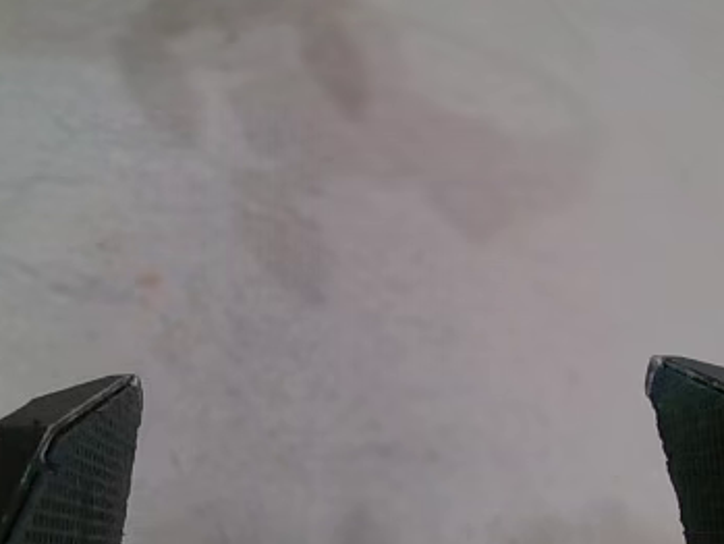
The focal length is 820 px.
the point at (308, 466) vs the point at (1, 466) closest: the point at (1, 466)
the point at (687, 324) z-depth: 31 cm
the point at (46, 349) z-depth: 25 cm
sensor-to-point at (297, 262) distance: 30 cm
